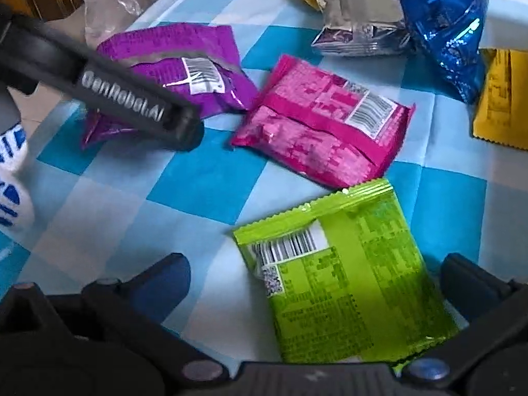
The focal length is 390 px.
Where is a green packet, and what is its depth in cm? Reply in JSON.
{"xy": [351, 274], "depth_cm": 12.9}
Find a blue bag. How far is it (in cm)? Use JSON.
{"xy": [449, 0], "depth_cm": 17.2}
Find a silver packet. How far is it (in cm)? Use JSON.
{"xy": [361, 15], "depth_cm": 23.0}
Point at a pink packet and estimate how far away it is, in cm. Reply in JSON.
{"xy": [325, 124], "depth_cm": 18.9}
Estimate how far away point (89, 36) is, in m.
0.745
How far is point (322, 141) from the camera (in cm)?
18.1
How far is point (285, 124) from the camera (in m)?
0.188
